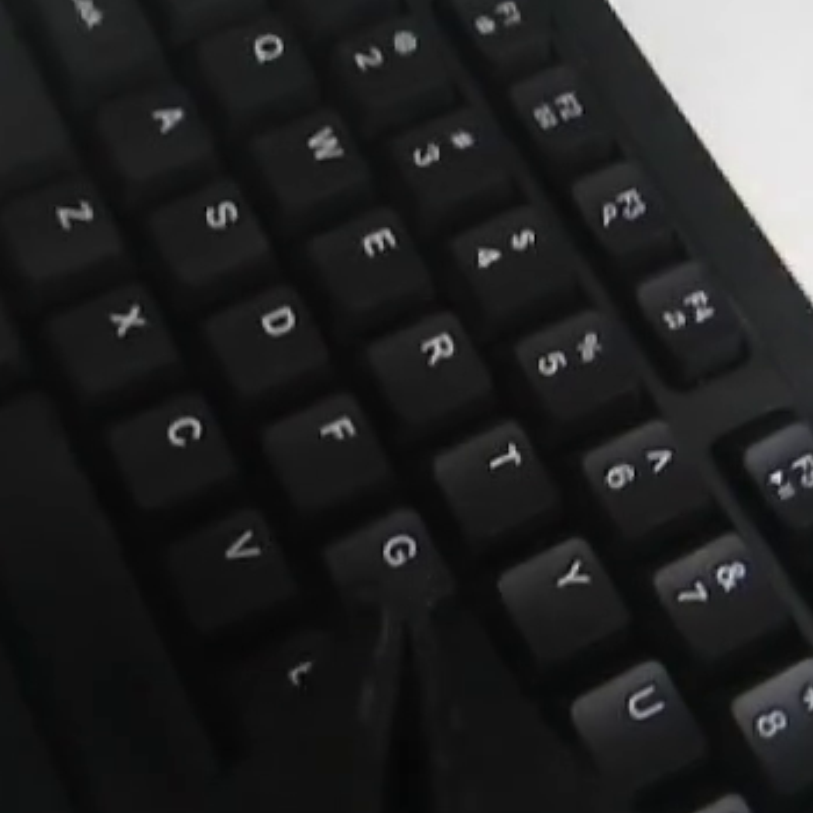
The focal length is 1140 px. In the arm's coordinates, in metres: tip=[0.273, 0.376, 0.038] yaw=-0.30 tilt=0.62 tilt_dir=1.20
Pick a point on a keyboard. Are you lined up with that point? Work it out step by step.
Keyboard: pixel (207, 277)
Spot straight below the gripper: (385, 749)
Gap right in the picture ≈ -0.026 m
Gap up in the picture ≈ 0.064 m
Picture right, in the arm's axes = (cos(yaw), sin(yaw)) = (cos(-0.30), sin(-0.30)) = (0.955, -0.296)
Picture up, in the arm's axes = (-sin(yaw), cos(yaw)) = (0.296, 0.955)
Move = gap right × picture right + gap up × picture up = -0.026 × (0.955, -0.296) + 0.064 × (0.296, 0.955) = (-0.006, 0.069) m
New position = tip + move = (0.273, 0.376) + (-0.006, 0.069) = (0.267, 0.445) m
Length of the move = √((-0.006)² + 0.069²) = 0.069 m
Lined up (within 0.02 m)? 0.069 ≥ 0.02, so no
